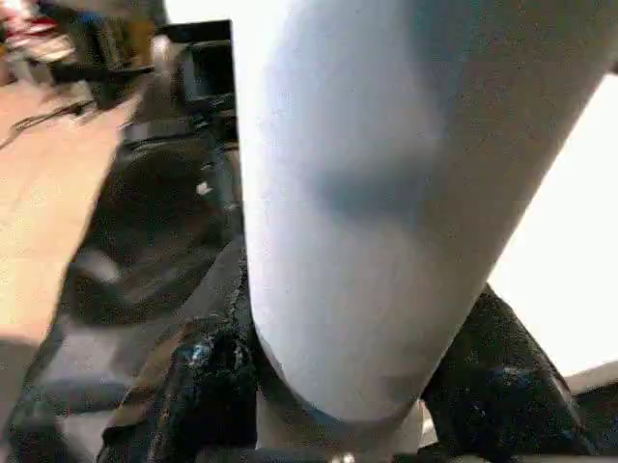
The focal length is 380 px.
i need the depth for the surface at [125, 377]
0.171 metres
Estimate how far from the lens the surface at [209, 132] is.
0.296 metres
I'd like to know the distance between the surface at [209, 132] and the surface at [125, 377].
0.191 metres
